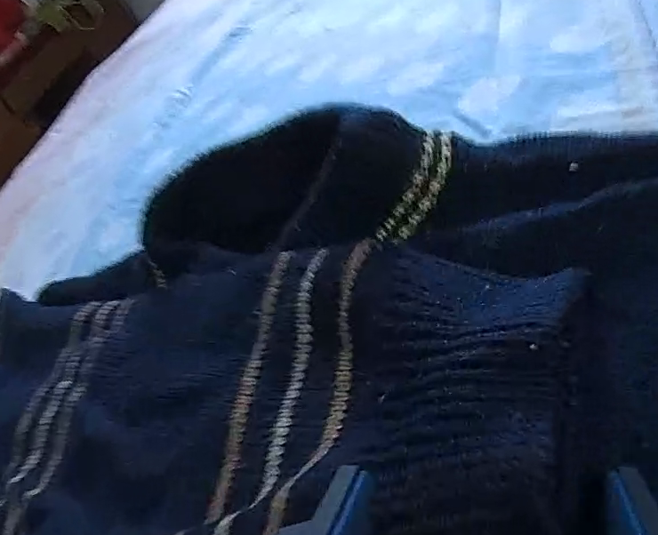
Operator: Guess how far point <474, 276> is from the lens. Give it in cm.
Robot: 14.4 cm.
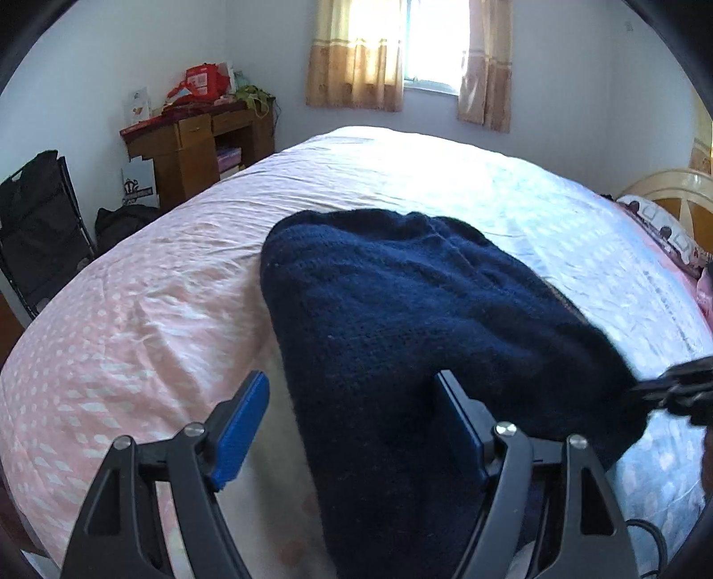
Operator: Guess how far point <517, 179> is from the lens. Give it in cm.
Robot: 58.8 cm.
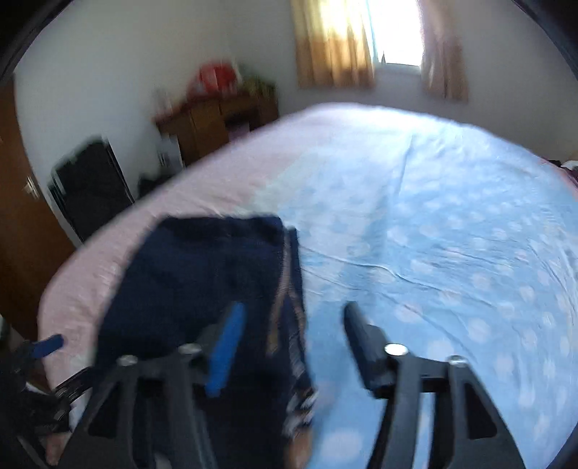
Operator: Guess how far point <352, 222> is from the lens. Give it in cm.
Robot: 31.1 cm.
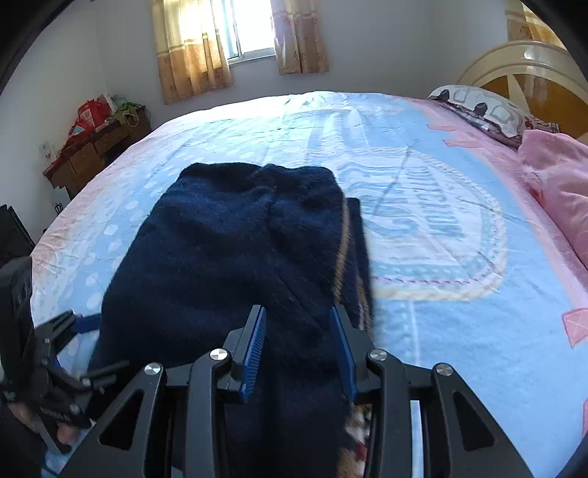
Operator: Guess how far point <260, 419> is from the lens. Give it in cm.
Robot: 9.6 cm.
